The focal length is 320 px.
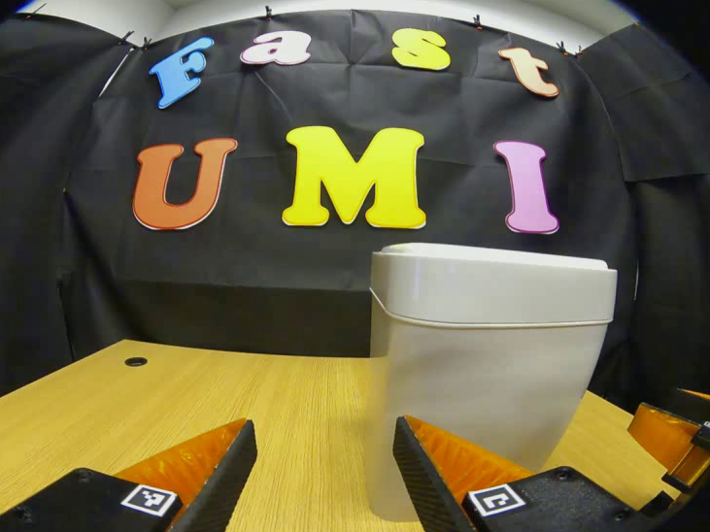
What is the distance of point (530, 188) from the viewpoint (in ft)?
2.412

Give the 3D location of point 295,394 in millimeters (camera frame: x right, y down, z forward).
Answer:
(-104, 262, 508)

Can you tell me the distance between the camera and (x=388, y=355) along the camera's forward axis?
0.662 feet

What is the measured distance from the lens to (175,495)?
5.4 cm

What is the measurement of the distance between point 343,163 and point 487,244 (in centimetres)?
42.5

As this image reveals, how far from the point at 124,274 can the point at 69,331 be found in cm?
30.5

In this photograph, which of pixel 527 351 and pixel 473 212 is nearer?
pixel 527 351

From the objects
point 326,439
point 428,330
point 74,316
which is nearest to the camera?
point 428,330

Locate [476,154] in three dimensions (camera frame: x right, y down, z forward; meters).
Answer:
(0.331, -0.347, 0.752)

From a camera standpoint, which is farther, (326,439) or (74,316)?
(74,316)

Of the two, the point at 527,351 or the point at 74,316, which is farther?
the point at 74,316

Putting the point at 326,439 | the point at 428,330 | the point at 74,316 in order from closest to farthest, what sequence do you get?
the point at 428,330
the point at 326,439
the point at 74,316

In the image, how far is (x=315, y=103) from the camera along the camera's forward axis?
29.42 inches

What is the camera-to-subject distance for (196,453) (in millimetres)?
88

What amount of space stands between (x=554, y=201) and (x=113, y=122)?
1.352 metres

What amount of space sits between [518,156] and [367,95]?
1.493ft

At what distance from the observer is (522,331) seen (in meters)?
0.184

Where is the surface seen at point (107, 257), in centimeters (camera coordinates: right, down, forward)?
(-67.9, -4.6, 66.1)

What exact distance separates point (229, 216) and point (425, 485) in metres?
0.761

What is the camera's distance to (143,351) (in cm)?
61.3

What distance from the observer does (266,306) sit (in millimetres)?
721

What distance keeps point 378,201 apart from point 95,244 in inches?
31.14

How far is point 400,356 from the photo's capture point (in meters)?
0.192
